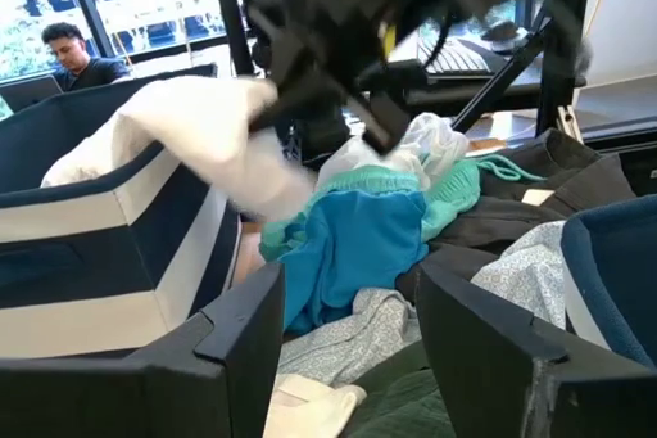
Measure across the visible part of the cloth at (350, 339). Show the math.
Actual size ~ 12.8 cm
Opposite edges: (296, 373), (408, 303)
Apparent size = sqrt((408 - 296)**2 + (373 - 303)**2) = 132 px
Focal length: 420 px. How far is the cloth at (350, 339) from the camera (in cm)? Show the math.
Distance = focal length * actual size / apparent size = 420 * 12.8 / 132 = 40.7 cm
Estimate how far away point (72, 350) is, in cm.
37.0
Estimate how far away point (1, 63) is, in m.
3.106
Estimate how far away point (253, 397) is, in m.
0.080
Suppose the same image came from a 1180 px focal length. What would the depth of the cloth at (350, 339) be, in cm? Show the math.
Distance = focal length * actual size / apparent size = 1180 * 12.8 / 132 = 114.4 cm
